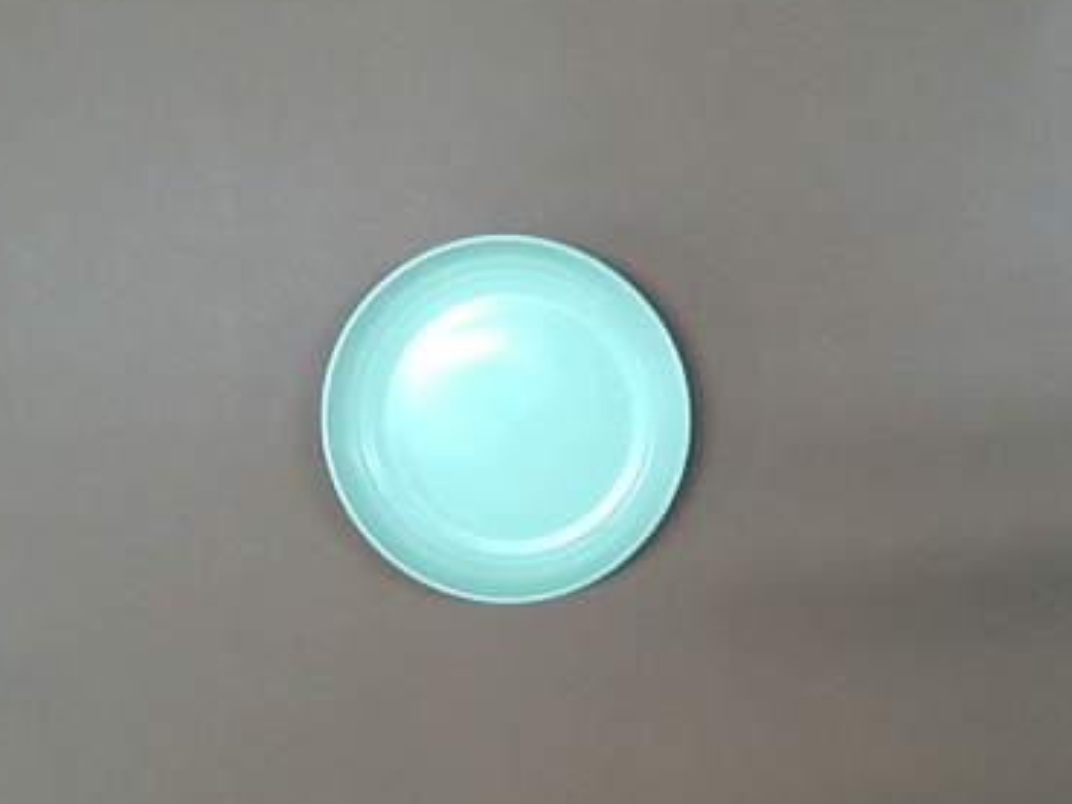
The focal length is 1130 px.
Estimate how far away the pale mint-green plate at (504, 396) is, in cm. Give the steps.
True size: about 19.9 cm
Edge pixels: (506, 236), (506, 602)
Size in pixels = 602 - 236 = 366 px
Distance from the camera = focal length * true size / size in pixels = 1130 * 19.9 / 366 = 61.4 cm
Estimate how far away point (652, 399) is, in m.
0.617
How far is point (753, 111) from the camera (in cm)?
61.0
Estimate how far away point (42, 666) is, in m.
0.661
